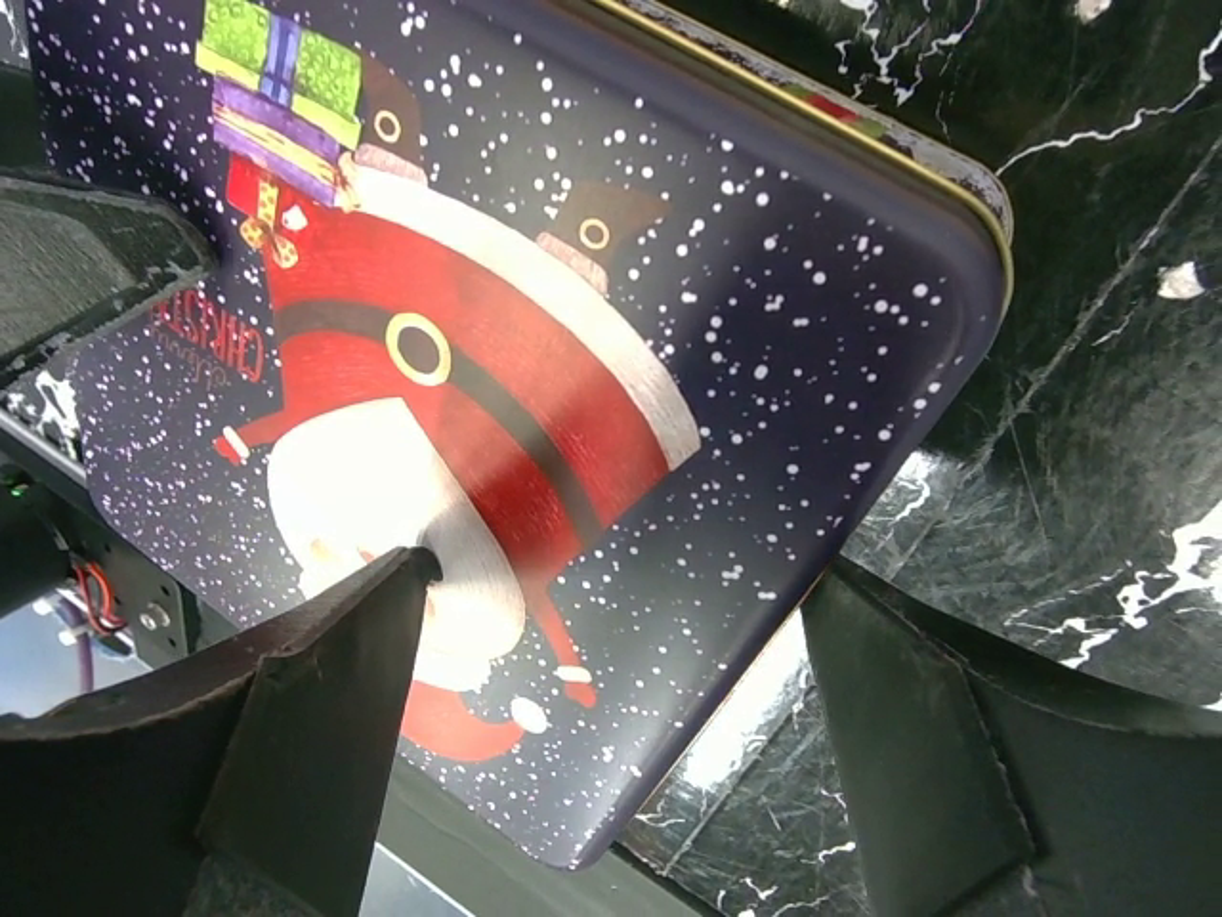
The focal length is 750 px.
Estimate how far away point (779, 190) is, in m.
0.090
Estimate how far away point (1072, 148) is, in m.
0.128
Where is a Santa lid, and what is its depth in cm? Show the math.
Position in the image: (600, 218)
Opposite edges: (569, 266), (628, 188)
Size in the image = sqrt((628 - 569)^2 + (266 - 188)^2) = 98 px
Actual size ≈ 1.4 cm
Depth = focal length * actual size / size in the image = 750 * 1.4 / 98 = 10.7 cm
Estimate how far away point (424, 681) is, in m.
0.168
